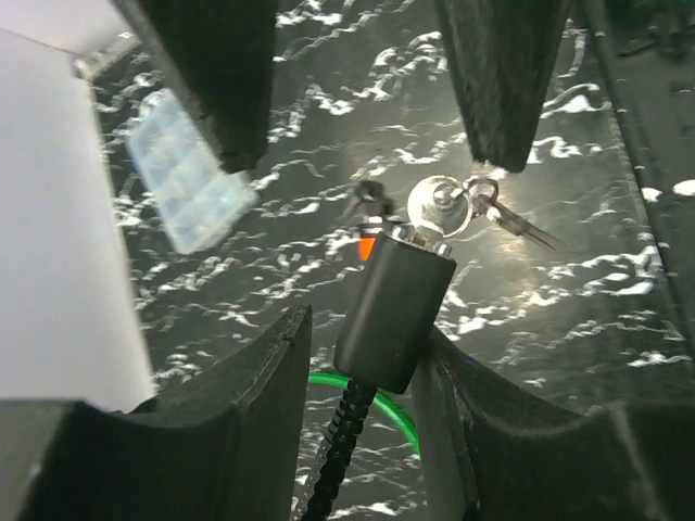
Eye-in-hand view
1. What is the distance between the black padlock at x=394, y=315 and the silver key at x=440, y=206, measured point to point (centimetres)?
The distance is about 2.7 centimetres.
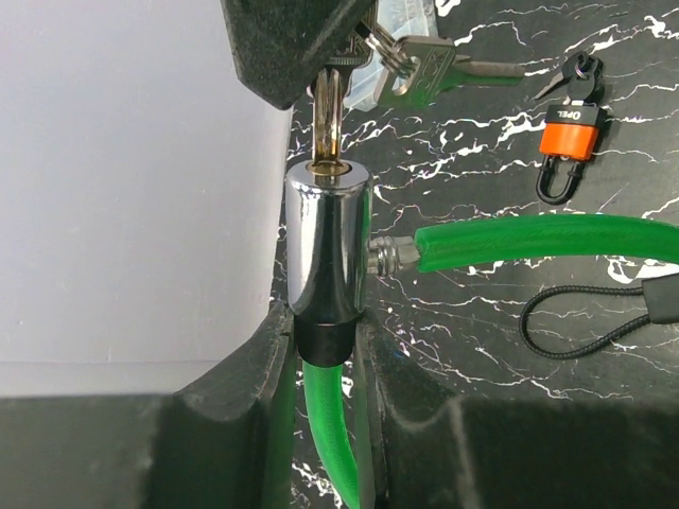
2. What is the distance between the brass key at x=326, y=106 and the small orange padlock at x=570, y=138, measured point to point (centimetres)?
The distance is about 35.8 centimetres.
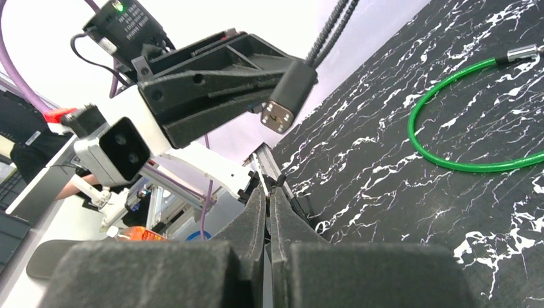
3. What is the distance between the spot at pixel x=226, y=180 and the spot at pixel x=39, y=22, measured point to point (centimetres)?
The distance is about 56.3 centimetres.
